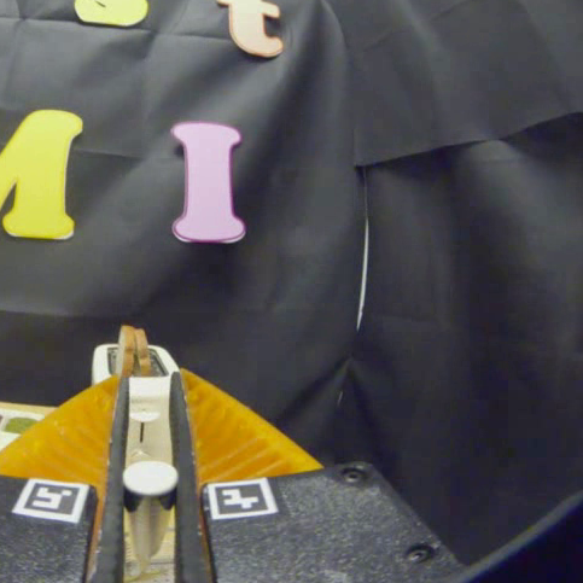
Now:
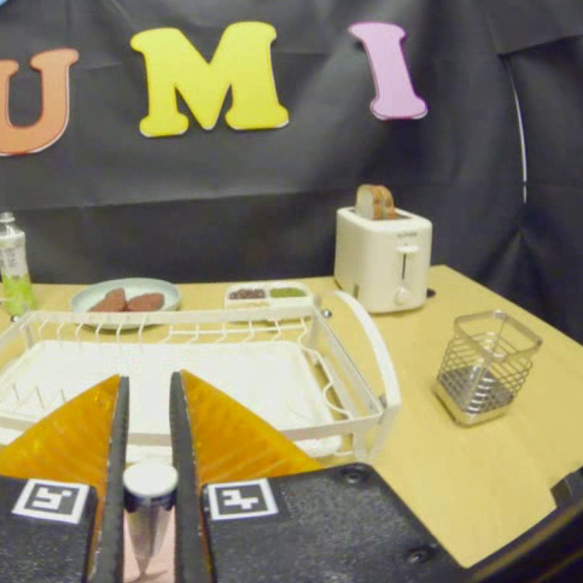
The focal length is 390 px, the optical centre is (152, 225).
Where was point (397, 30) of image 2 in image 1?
[232, 134]
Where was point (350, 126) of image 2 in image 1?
[145, 246]
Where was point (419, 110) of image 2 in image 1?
[233, 232]
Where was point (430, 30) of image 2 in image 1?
[277, 135]
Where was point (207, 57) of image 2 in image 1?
out of view
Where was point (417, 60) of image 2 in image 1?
[247, 172]
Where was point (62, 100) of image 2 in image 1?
out of view
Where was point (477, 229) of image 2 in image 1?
[289, 364]
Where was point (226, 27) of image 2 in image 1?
[28, 113]
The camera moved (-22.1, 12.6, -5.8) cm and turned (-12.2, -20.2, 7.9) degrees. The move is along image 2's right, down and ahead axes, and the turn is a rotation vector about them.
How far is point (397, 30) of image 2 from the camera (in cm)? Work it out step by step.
Match in image 1: (232, 134)
Lens distortion: too large to triangulate
Estimated depth ≈ 74.1 cm
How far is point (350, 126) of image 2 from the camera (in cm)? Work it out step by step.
Match in image 1: (145, 246)
Lens distortion: too large to triangulate
Estimated depth ≈ 80.4 cm
